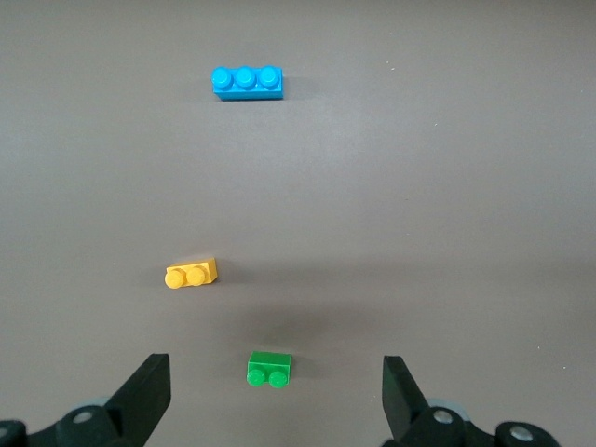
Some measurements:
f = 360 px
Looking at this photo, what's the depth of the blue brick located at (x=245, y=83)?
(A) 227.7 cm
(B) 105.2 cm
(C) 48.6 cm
(C) 48.6 cm
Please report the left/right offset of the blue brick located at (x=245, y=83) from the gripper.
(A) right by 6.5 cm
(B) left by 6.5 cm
(B) left by 6.5 cm
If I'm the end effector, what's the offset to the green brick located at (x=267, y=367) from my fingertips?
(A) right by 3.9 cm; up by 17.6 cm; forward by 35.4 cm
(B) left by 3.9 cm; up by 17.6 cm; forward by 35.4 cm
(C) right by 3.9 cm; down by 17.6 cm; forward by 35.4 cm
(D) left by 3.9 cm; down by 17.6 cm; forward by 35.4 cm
(D) left by 3.9 cm; down by 17.6 cm; forward by 35.4 cm
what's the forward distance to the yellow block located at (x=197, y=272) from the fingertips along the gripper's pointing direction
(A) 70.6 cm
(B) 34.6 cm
(B) 34.6 cm
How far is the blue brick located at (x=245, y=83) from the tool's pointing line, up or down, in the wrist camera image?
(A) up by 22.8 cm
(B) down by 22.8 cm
(A) up by 22.8 cm
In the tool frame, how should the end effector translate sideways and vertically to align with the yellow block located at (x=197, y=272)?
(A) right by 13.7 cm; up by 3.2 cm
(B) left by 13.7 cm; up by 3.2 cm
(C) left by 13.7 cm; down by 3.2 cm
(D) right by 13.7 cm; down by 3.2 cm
(C) left by 13.7 cm; down by 3.2 cm
